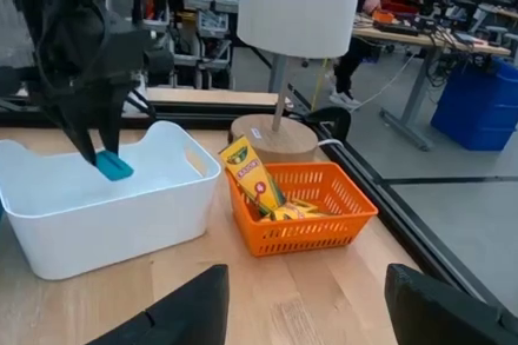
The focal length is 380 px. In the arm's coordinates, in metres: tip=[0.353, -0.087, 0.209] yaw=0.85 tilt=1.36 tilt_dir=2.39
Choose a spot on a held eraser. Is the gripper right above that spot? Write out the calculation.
Held eraser: at (112, 166)
Going straight down, the gripper lands: below the image
Offset right in the image: about -0.159 m
Offset up in the image: about 0.272 m
Image right, in the arm's axes = (cos(yaw), sin(yaw)) = (cos(0.85), sin(0.85)) = (0.660, 0.751)
Image up, in the arm's axes = (-sin(yaw), cos(yaw)) = (-0.751, 0.660)
Move = offset right * image right + offset up * image up = -0.159 * (0.660, 0.751) + 0.272 * (-0.751, 0.660) = (-0.309, 0.060) m
Target = tip + move = (0.353, -0.087) + (-0.309, 0.060) = (0.044, -0.027) m
Length of the move = sqrt((-0.309)^2 + 0.060^2) = 0.315 m
Lined up (within 0.02 m)? 0.315 >= 0.02, so no
